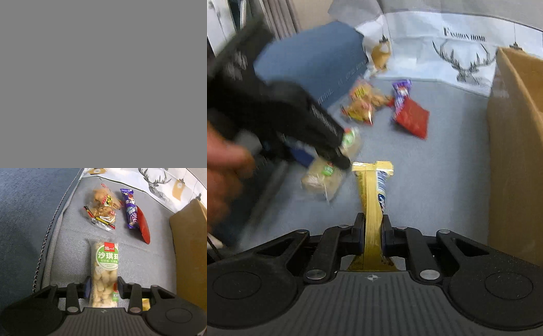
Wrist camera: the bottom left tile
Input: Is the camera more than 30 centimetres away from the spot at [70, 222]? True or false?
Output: false
